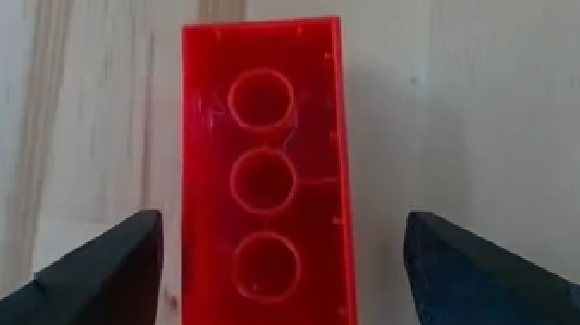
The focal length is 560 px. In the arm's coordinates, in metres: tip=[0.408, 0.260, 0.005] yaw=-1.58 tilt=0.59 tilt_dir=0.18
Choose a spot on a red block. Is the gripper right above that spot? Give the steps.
Red block: at (265, 207)
Where the gripper would land: (294, 239)
Offset right in the image ≈ -0.005 m
Offset up in the image ≈ 0.006 m
Image right, in the arm's axes = (cos(yaw), sin(yaw)) = (cos(-1.58), sin(-1.58)) = (-0.009, -1.000)
Image up, in the arm's axes = (-sin(yaw), cos(yaw)) = (1.000, -0.009)
Move = offset right × image right + offset up × image up = -0.005 × (-0.009, -1.000) + 0.006 × (1.000, -0.009) = (0.006, 0.005) m
Target = tip + move = (0.408, 0.260) + (0.006, 0.005) = (0.414, 0.265) m
Length of the move = √(0.006² + 0.005²) = 0.008 m
Lined up (within 0.02 m)? 0.008 < 0.02, so yes
